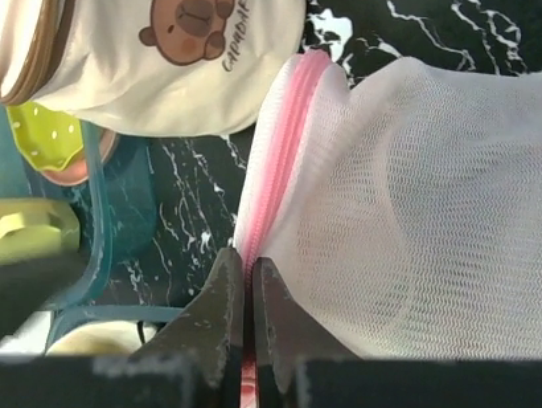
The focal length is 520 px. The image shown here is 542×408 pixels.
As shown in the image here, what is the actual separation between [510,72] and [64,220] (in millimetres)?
448

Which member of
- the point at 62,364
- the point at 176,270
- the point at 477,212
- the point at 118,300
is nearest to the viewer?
the point at 62,364

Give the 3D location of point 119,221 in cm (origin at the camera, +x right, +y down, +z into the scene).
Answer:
(-15.8, 1.9, 53.5)

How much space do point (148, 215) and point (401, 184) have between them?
362mm

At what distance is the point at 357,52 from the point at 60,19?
194 millimetres

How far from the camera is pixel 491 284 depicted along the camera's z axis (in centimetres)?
17.1

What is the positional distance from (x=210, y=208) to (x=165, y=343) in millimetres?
373

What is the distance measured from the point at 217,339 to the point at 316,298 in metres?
0.08

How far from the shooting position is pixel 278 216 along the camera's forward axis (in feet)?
0.47

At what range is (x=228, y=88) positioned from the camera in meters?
0.36

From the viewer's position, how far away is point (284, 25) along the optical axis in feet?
1.20

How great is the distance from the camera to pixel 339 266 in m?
0.17

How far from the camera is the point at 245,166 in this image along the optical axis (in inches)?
16.89

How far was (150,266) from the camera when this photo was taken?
20.20 inches

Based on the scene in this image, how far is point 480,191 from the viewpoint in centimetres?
18.3

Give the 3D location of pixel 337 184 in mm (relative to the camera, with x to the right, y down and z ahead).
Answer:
(22, -6, 173)

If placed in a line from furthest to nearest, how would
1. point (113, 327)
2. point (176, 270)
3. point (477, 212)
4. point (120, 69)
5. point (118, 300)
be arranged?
point (118, 300)
point (176, 270)
point (113, 327)
point (120, 69)
point (477, 212)

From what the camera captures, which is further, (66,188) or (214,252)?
(66,188)

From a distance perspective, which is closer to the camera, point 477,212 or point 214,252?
point 477,212

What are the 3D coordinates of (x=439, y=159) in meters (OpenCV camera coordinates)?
(0.059, -0.016, 0.184)

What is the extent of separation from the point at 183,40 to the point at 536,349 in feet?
0.85

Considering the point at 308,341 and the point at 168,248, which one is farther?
the point at 168,248

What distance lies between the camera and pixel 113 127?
0.39 metres
